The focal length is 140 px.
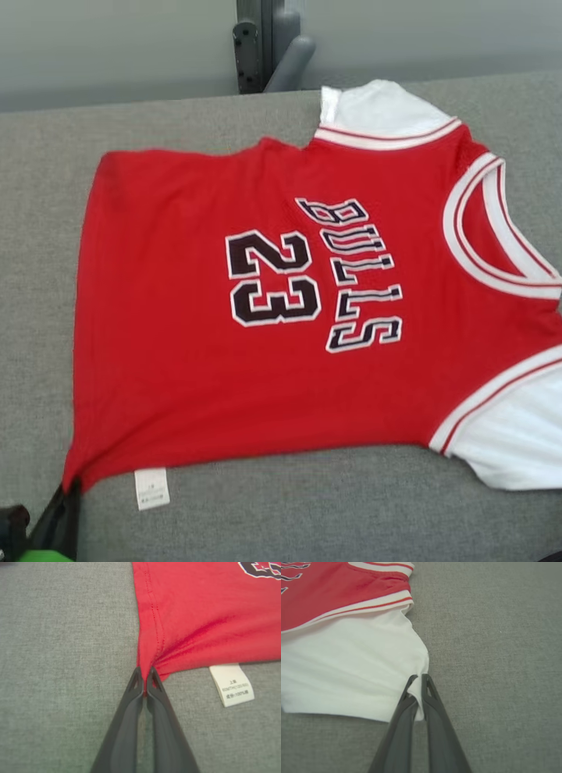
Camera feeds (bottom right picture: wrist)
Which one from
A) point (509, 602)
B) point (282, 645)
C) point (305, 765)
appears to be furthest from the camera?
point (509, 602)

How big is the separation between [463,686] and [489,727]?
1.33 inches

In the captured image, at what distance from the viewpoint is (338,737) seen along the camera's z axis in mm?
97

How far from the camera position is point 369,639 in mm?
128

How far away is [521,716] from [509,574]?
0.197 metres

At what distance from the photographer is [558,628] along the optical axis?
0.154m

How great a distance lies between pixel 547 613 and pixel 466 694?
14.5 cm

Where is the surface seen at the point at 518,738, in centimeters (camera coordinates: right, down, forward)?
(6.9, 5.0, 10.4)

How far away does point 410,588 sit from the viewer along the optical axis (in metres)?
0.170

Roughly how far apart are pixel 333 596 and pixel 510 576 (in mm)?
228

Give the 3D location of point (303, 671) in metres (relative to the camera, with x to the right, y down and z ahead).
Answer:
(-0.097, 0.004, 0.112)

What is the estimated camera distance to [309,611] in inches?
5.24

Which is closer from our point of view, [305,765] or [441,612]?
[305,765]

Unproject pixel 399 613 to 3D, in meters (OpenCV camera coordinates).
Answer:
(-0.022, -0.054, 0.142)

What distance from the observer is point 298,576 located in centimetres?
15.5

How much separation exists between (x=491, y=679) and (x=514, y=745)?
49 mm

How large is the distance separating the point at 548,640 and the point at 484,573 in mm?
121

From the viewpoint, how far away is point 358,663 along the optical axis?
0.119 metres

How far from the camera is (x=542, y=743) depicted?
4.09 inches

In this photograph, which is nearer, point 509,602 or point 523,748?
point 523,748

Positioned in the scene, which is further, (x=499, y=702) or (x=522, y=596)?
(x=522, y=596)

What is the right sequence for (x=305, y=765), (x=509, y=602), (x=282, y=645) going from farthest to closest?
(x=509, y=602)
(x=282, y=645)
(x=305, y=765)

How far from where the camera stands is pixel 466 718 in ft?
0.349
